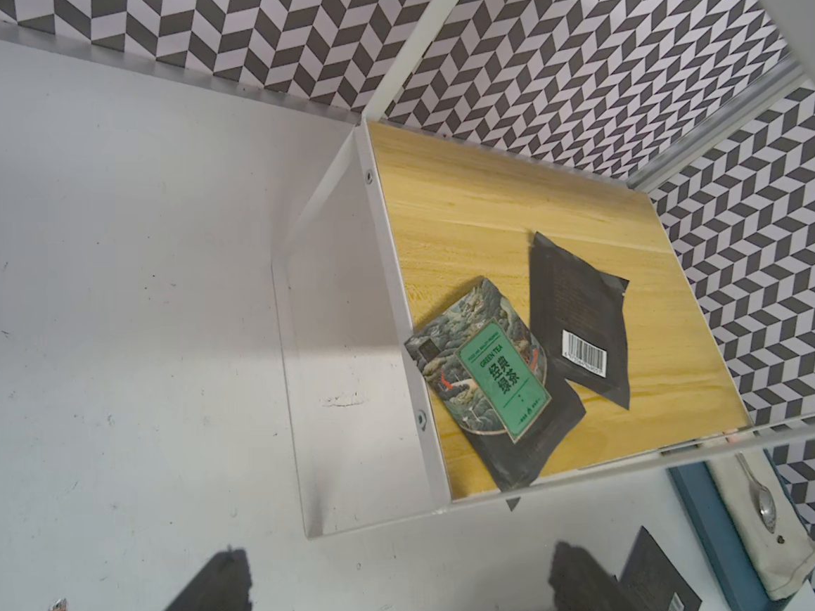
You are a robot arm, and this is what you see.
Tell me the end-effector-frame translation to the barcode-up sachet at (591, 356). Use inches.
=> 5.1 to the right, 2.9 down, 6.4 forward
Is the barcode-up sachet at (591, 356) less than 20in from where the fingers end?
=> yes
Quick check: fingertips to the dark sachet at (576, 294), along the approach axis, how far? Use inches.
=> 7.6
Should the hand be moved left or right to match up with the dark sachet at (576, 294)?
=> right
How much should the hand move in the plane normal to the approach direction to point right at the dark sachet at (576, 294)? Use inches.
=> 5.1 to the right, 2.0 down
